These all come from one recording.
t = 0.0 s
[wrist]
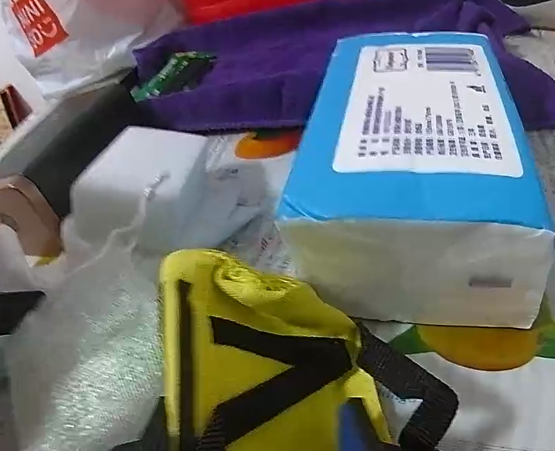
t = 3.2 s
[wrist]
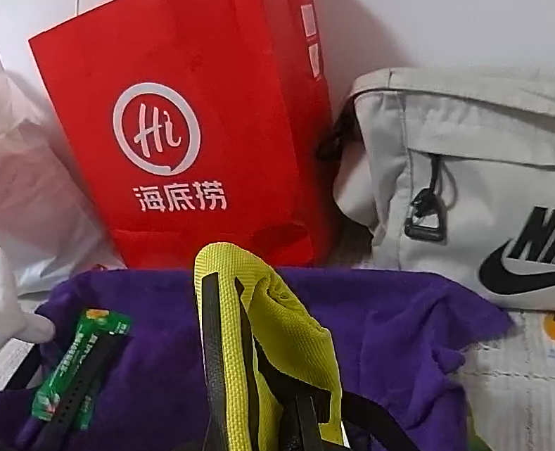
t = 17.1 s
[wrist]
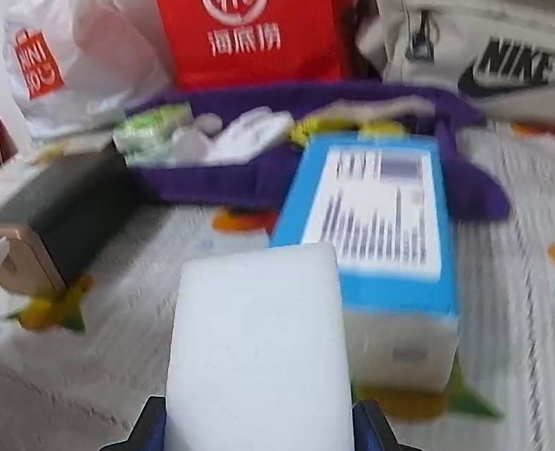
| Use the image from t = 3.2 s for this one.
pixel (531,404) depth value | 23.9 cm. |
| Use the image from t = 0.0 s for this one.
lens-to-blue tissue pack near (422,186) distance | 12.8 cm. |
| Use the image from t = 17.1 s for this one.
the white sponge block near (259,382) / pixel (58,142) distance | 59.9 cm. |
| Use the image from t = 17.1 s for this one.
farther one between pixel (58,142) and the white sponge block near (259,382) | Pixel (58,142). |
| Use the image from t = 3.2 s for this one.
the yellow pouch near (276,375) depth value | 10.6 cm. |
